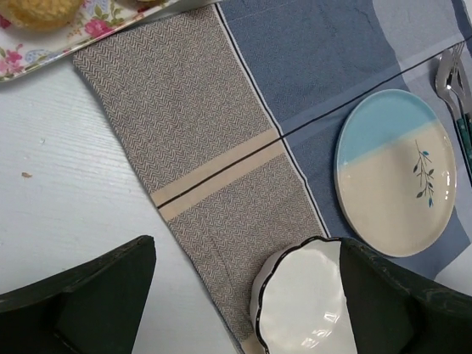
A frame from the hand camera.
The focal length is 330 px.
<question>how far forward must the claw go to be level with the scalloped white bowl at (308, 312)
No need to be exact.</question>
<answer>6 centimetres</answer>
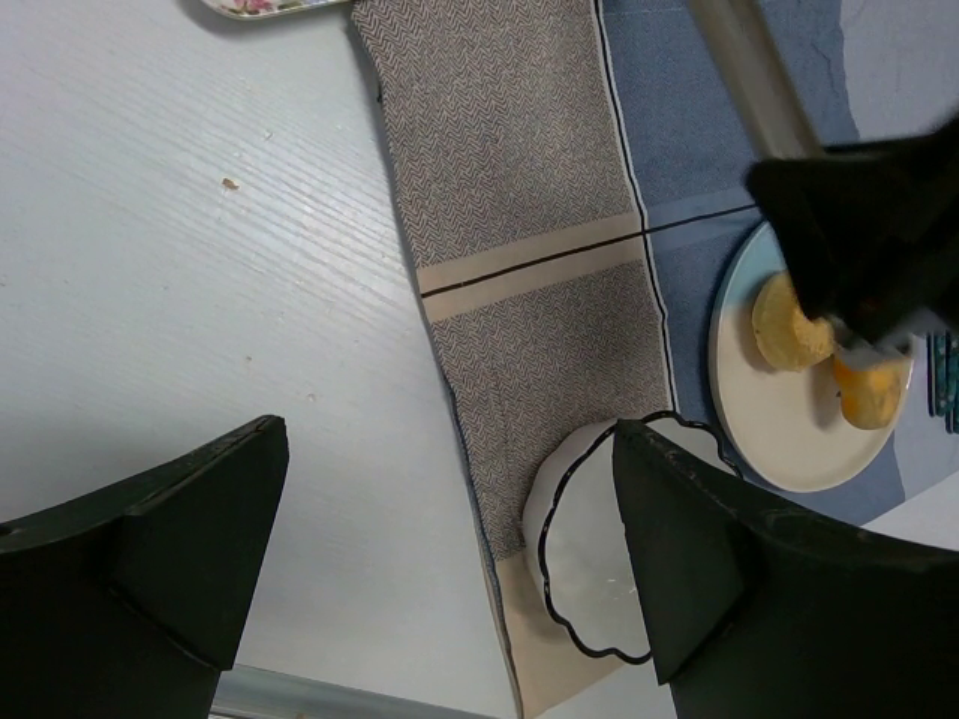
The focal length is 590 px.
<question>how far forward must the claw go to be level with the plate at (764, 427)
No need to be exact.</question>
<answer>14 centimetres</answer>
